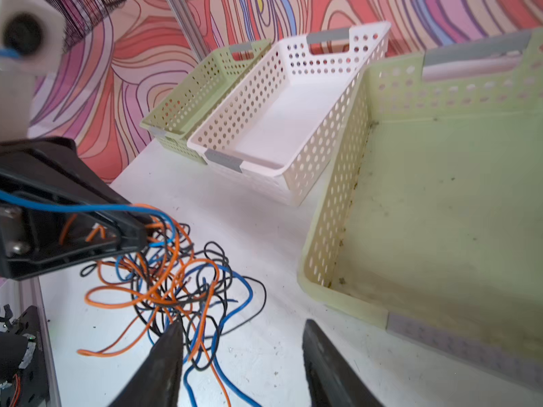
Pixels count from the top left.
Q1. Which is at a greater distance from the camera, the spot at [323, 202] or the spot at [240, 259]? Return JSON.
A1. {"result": "spot at [240, 259]"}

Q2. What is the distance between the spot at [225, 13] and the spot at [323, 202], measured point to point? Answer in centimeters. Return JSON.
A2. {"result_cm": 61.9}

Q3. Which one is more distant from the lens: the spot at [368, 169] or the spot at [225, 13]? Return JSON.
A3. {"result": "spot at [225, 13]"}

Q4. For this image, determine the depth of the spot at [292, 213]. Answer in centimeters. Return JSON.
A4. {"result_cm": 32.6}

